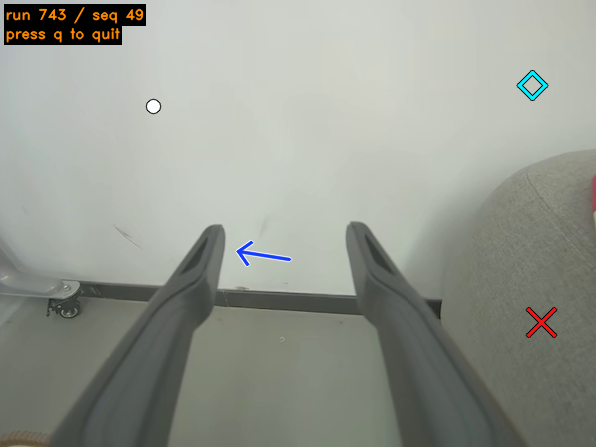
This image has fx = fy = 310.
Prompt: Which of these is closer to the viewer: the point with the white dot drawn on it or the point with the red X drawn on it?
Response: the point with the red X drawn on it

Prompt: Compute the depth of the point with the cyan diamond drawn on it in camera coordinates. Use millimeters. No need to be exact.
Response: ~310 millimeters

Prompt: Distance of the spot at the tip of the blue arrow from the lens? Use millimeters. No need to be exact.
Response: ~499 millimeters

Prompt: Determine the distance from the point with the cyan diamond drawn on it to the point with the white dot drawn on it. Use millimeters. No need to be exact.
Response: ~415 millimeters

